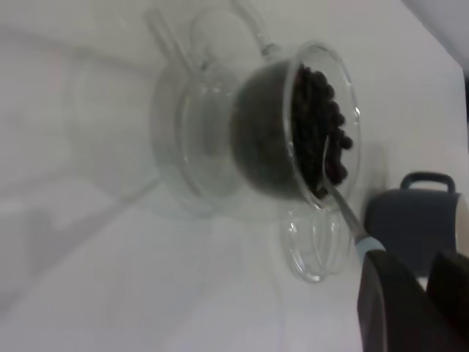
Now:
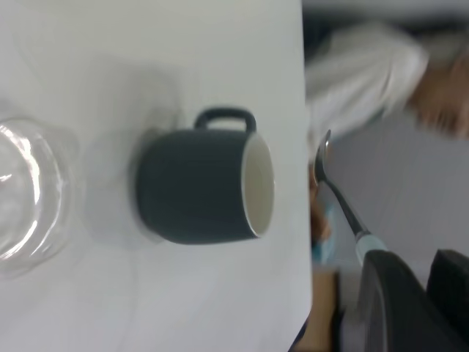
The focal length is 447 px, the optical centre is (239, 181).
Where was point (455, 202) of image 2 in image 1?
out of view
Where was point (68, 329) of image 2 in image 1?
[328, 325]
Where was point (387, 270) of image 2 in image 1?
on the gripper
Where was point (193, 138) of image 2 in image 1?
[411, 197]
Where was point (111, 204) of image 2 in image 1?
[349, 242]
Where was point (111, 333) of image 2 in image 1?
[347, 335]
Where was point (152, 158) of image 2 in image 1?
[378, 210]
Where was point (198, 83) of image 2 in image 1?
[399, 152]
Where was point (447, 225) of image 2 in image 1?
out of view
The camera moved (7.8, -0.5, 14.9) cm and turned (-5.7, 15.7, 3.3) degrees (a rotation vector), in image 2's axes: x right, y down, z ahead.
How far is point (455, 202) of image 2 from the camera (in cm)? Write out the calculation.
In image 1: out of view, so can't triangulate
Depth ~ 155.6 cm
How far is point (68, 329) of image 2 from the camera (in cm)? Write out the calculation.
In image 1: (328, 325)
Lens distortion: small
With the camera's turn undone = (328, 325) rotated by (5.7, -15.7, -3.3) degrees = (210, 273)
Shift in x = 210 - 68 = 142 px
Pixels from centre = 210 - 239 = -29 px
Depth = (focal length * move right - pixels from centre * move ahead) / shift = (447 * 7.8 - (-29) * 14.9) / 142 = (3486.6 - (-432.1)) / 142 = 3918.7 / 142 = 27.6 cm
